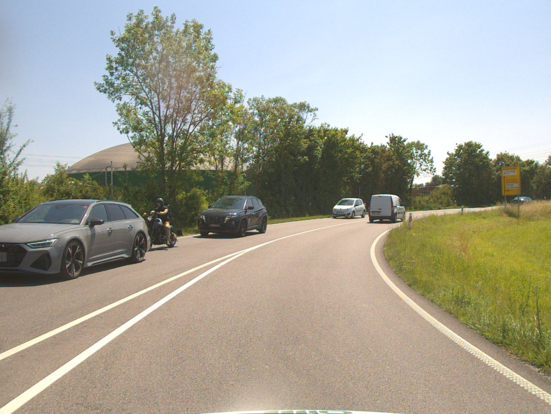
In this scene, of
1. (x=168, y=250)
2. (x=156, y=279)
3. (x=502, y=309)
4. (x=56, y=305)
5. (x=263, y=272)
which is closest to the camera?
(x=502, y=309)

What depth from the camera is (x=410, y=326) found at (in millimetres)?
6875

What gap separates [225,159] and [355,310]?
27740 millimetres

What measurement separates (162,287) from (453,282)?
5034mm

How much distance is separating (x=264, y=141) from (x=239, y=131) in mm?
5502

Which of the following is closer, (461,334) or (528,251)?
(461,334)

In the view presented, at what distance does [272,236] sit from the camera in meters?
22.4

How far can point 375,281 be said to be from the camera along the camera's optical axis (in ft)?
35.2

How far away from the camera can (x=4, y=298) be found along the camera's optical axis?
8458 mm

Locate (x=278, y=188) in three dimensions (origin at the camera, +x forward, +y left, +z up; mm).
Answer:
(41421, -220, 1310)

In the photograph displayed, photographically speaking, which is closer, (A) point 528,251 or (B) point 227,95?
(A) point 528,251

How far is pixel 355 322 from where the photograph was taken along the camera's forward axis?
7061 mm

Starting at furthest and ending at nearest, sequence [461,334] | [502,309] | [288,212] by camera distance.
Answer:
[288,212], [502,309], [461,334]

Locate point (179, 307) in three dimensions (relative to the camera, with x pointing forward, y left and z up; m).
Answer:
(7.95, 1.37, -1.37)

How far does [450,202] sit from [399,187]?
13903mm

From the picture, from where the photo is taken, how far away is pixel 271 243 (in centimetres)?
1934

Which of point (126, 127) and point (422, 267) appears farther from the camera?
point (126, 127)

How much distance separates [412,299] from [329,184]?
133 ft

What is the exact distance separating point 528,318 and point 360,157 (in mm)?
50711

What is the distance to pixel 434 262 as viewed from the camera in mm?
11818

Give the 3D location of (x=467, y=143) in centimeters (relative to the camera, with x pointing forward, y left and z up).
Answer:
(7846, -2719, 853)

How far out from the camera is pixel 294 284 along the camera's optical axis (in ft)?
33.4

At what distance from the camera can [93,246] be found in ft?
37.3
